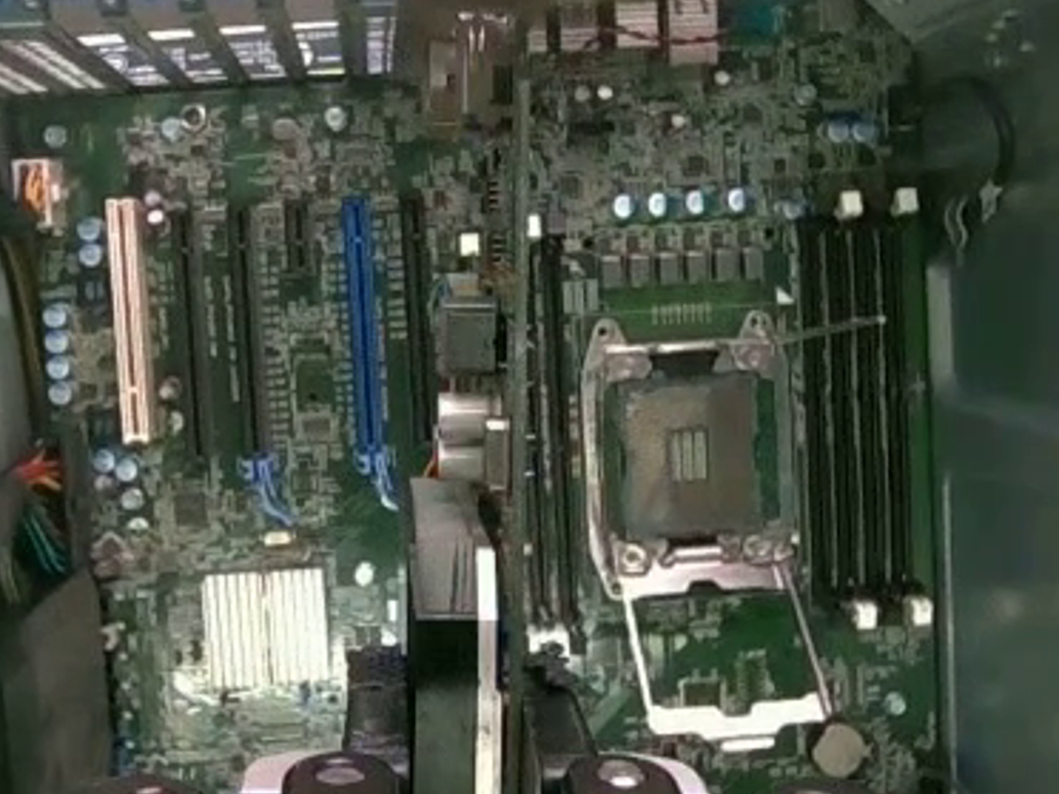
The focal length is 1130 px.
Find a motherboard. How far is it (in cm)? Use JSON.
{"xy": [280, 268], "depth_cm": 40.4}
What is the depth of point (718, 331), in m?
0.41
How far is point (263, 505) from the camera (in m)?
0.40
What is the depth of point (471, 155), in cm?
40.4
